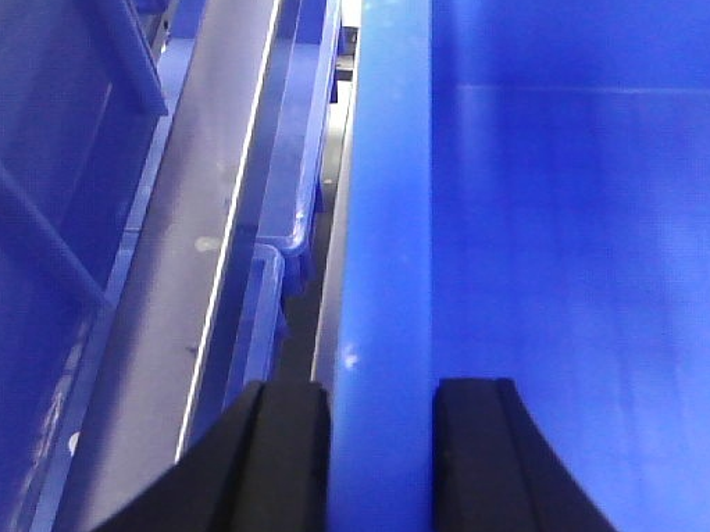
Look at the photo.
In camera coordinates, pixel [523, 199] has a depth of 302mm.
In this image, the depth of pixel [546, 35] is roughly 295mm.
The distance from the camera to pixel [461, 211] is 313mm.
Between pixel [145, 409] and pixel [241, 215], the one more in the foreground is pixel [145, 409].
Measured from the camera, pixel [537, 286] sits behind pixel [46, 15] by 59mm.
